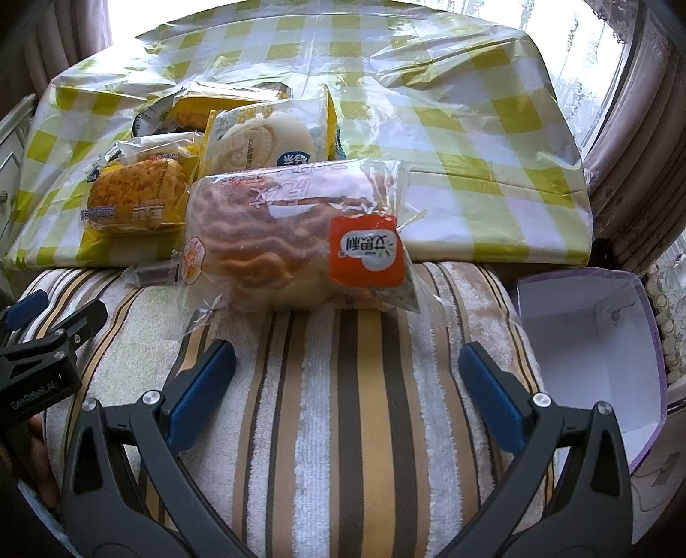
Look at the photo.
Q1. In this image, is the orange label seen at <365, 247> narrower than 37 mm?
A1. yes

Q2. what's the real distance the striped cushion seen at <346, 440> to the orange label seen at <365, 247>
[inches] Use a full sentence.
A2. The 3D distance between the striped cushion seen at <346, 440> and the orange label seen at <365, 247> comes to 2.7 in.

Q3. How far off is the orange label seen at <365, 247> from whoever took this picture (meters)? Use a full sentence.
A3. Measured from the camera, the orange label seen at <365, 247> is 0.093 m away.

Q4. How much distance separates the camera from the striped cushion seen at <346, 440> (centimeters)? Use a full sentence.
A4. Measured from the camera, the striped cushion seen at <346, 440> is 7.8 cm away.

